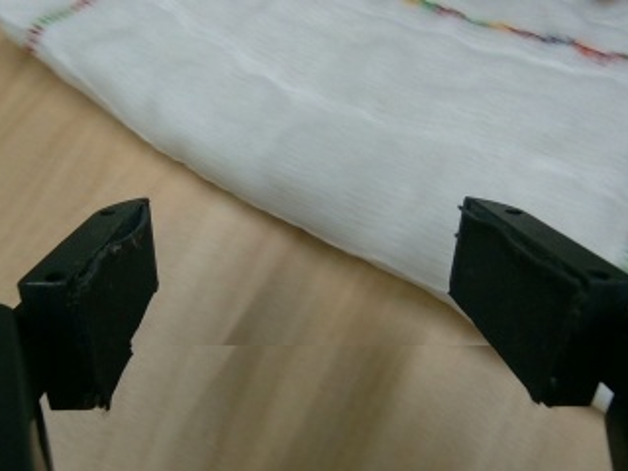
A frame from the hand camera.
The range from the camera to the spot at [222, 367] is 0.12 m.
The z-distance from the camera to the cloth seen at [371, 108] is 0.16 m.
The depth of the spot at [350, 44] is 0.18 m.
The camera sees the spot at [67, 120] at a depth of 0.16 m.
From the lens, the spot at [391, 128] is about 0.16 m away.
The distance between the lens and the spot at [224, 287] is 0.13 m.
A straight line from the spot at [391, 128] to the cloth seen at [371, 108] would be 0.01 m long.
The spot at [462, 348] lies at roughly 0.13 m from the camera.
